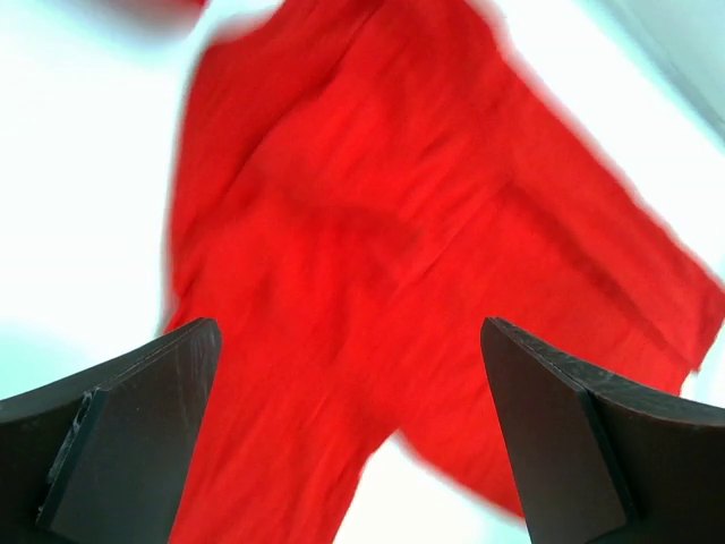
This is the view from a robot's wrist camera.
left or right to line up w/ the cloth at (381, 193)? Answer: Right for the cloth at (381, 193).
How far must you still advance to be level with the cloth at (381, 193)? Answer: That'd be 178 millimetres.
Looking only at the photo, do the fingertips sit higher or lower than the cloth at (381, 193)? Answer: The fingertips are lower in the photo.
